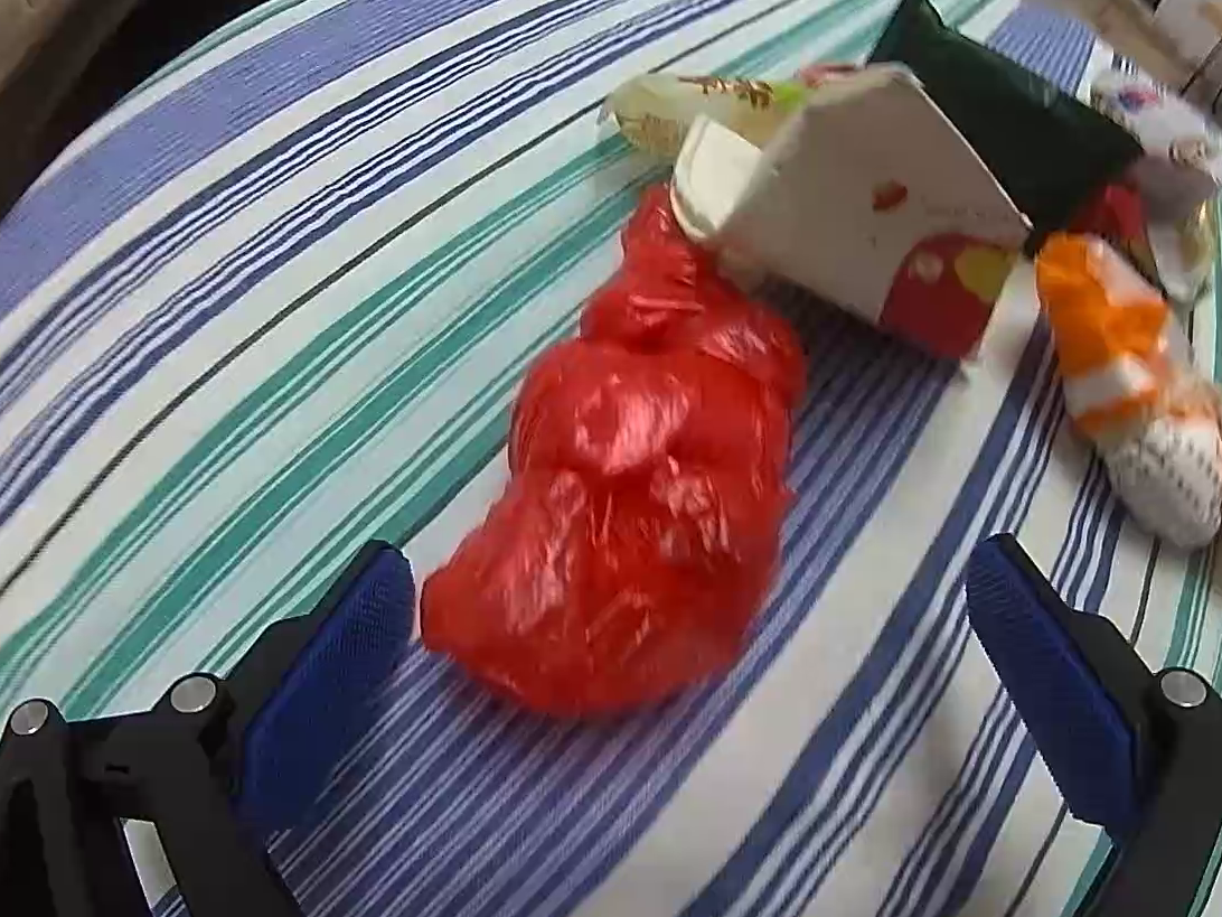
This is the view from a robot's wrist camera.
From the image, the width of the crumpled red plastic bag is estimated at 1.9 inches.
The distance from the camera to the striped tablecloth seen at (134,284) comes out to 5.3 inches.
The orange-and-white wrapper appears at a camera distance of 5.4 inches.
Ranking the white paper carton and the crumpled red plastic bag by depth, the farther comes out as the white paper carton.
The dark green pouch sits 6.5 inches from the camera.
